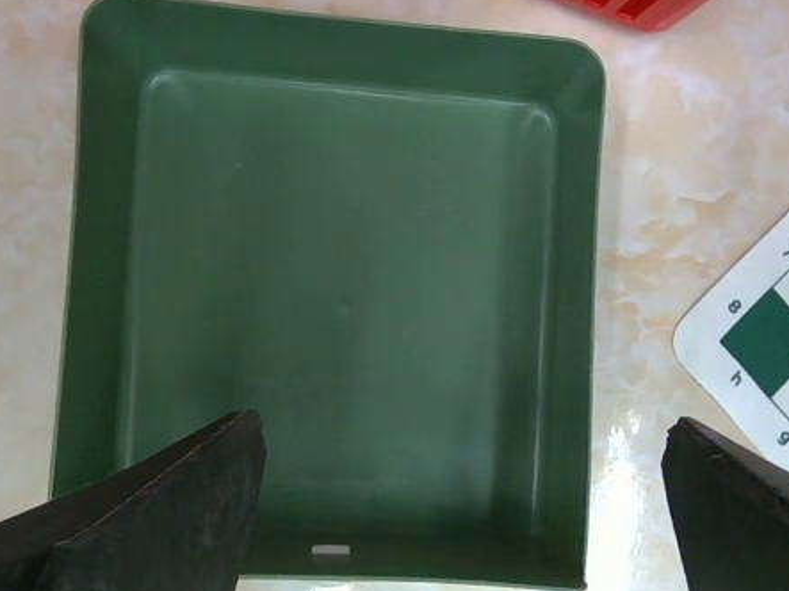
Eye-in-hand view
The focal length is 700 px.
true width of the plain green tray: 0.183m
